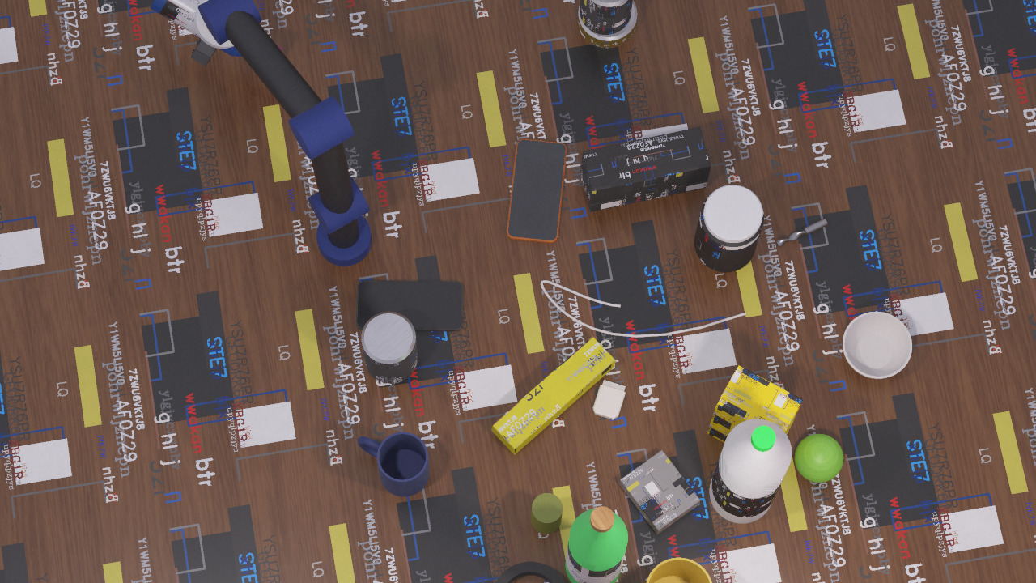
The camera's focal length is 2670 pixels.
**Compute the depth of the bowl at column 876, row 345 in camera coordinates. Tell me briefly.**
About 3.7 metres from the camera.

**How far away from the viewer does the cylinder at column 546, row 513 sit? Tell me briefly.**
About 3.6 metres.

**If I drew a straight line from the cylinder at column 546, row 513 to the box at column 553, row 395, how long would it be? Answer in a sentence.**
I get 0.2 metres.

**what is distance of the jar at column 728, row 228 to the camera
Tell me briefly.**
Somewhere near 3.6 metres.

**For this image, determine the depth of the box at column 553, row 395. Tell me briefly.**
3.7 metres.

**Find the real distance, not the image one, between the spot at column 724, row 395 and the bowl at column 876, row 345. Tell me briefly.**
About 0.3 metres apart.

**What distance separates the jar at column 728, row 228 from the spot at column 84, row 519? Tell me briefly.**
Around 1.0 metres, point to point.

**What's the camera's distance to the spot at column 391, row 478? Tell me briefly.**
3.6 metres from the camera.

